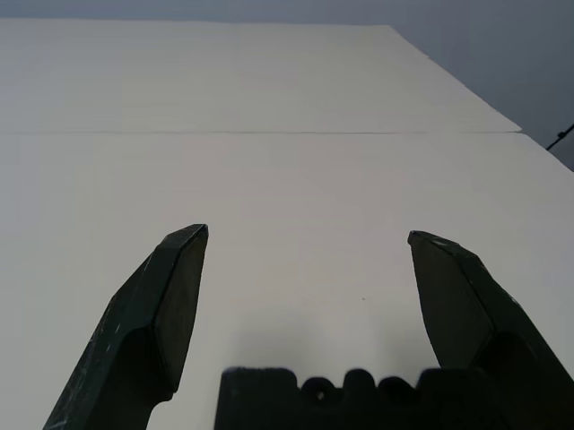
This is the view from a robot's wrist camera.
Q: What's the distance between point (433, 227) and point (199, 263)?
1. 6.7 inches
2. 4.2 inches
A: 1.
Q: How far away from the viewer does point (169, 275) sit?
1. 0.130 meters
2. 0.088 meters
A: 2.
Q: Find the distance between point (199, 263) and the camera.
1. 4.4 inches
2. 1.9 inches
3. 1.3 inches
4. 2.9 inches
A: 1.
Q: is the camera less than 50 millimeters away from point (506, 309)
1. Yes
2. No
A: 2.
